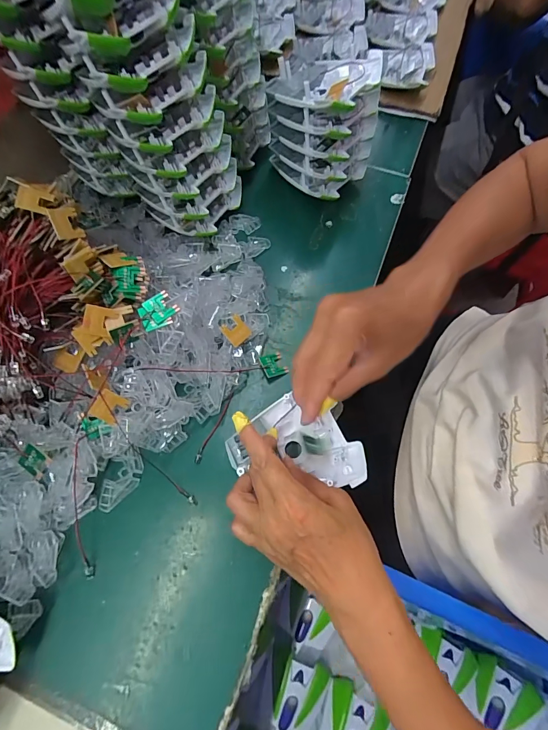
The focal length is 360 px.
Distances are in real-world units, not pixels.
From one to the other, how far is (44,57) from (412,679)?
0.572 metres

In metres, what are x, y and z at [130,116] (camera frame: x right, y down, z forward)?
(-0.122, -0.210, 0.306)

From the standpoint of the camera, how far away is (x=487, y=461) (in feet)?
1.117

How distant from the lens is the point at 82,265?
1.006 ft

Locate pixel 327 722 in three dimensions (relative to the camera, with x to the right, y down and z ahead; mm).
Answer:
(75, 502, 507)

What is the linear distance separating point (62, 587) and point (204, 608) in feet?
0.377

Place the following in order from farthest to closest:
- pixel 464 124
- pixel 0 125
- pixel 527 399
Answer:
pixel 464 124, pixel 0 125, pixel 527 399

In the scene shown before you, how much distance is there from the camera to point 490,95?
0.721 meters

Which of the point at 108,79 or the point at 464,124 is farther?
the point at 464,124

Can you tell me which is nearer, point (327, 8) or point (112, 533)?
point (112, 533)

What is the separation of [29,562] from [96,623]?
0.071 metres

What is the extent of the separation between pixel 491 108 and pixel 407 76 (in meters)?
0.356

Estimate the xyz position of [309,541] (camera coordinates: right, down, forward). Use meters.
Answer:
(0.025, 0.123, 0.251)

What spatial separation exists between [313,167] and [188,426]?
32.3cm

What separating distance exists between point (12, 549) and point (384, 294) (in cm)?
35.0

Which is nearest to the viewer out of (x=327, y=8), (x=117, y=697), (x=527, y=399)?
(x=117, y=697)

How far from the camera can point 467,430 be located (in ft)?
1.184

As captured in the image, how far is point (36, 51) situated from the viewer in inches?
12.76

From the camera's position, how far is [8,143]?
0.386 meters

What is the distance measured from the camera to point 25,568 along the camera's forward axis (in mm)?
285

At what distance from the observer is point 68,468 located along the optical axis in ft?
0.999

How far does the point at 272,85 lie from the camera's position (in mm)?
387
